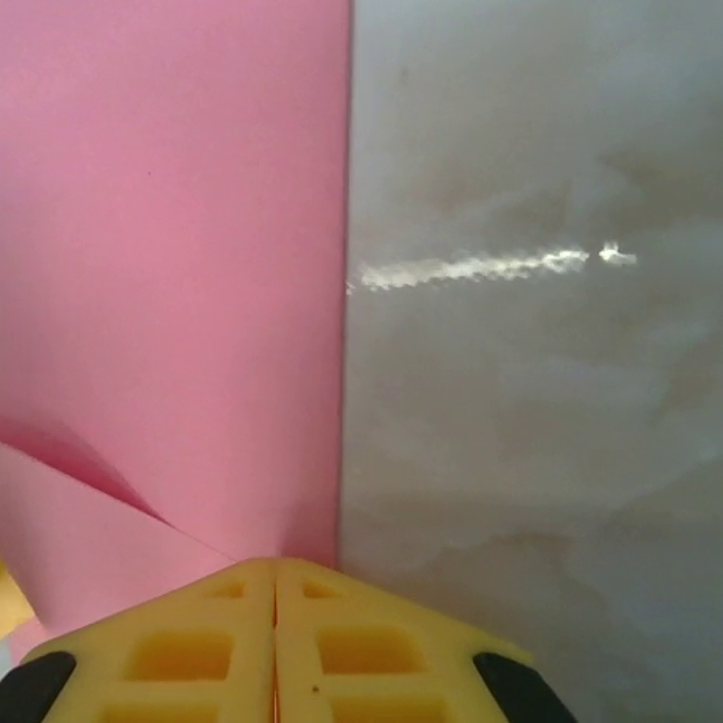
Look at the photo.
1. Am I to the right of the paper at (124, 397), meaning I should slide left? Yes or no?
Yes.
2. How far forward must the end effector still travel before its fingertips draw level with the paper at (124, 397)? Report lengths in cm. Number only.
3.0
